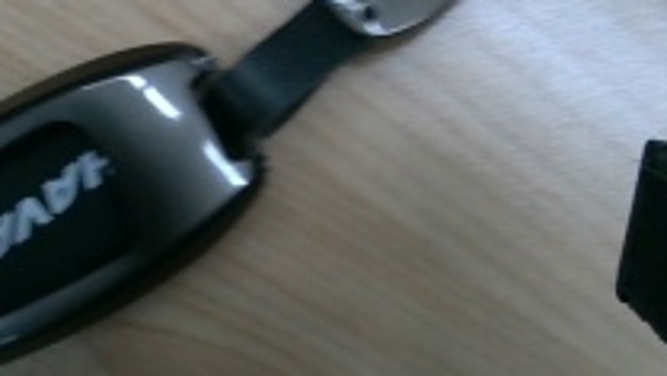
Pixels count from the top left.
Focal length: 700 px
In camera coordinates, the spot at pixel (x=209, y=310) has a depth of 135 mm.
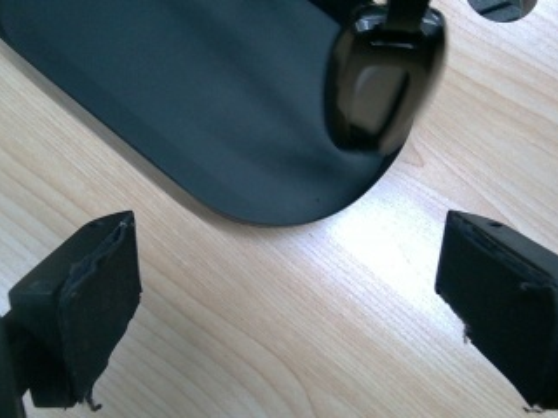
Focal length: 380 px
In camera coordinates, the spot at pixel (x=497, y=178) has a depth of 243 mm.
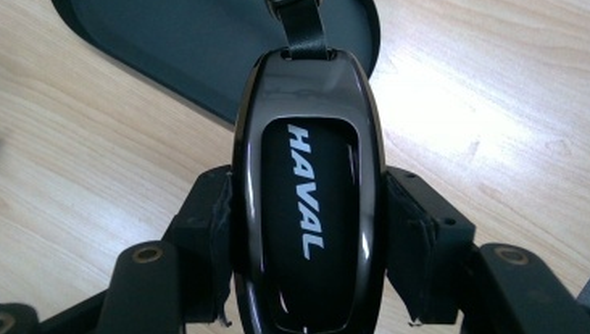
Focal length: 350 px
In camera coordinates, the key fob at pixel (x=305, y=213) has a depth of 91 mm.
